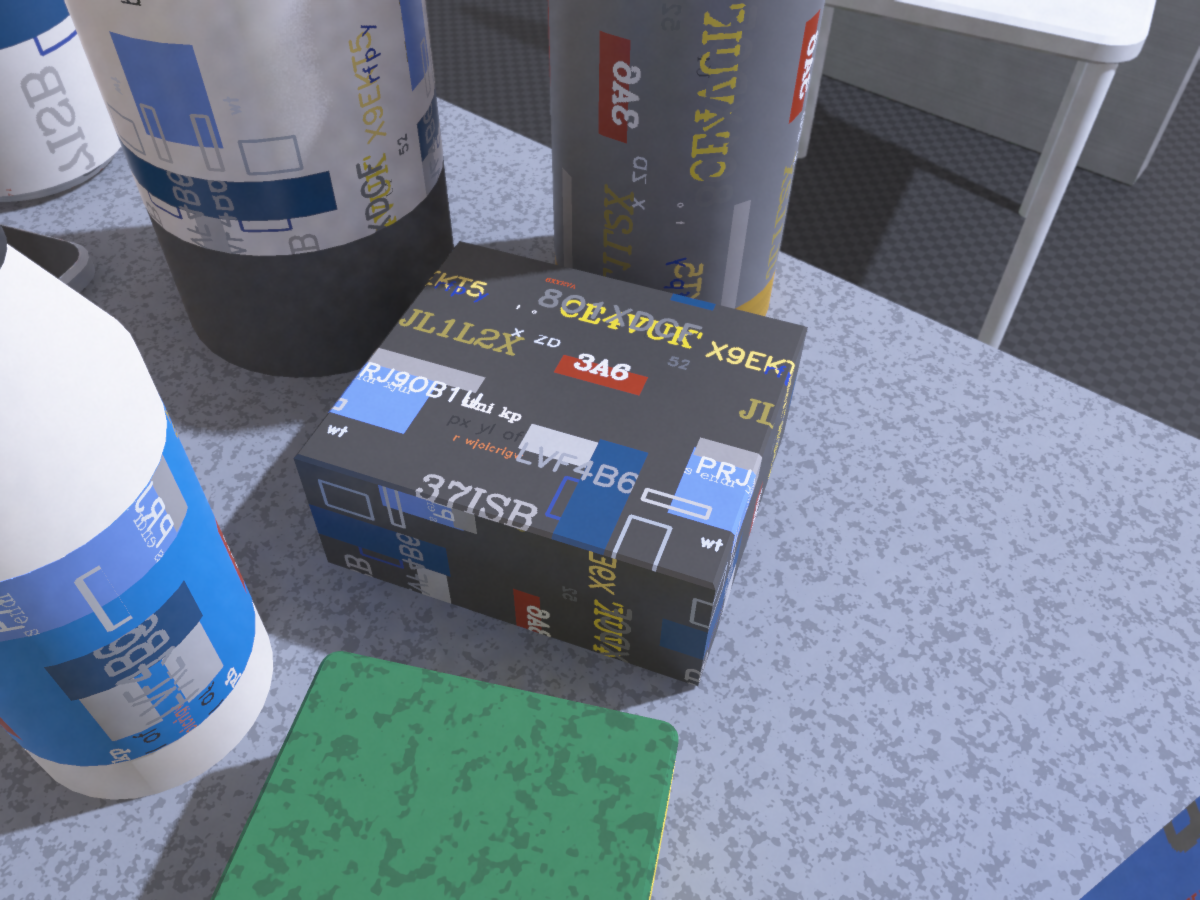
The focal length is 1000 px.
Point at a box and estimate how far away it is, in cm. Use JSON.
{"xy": [559, 454], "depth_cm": 19.8}
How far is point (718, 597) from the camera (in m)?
0.190
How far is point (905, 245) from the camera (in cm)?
152.0
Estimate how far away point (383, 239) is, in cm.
24.3
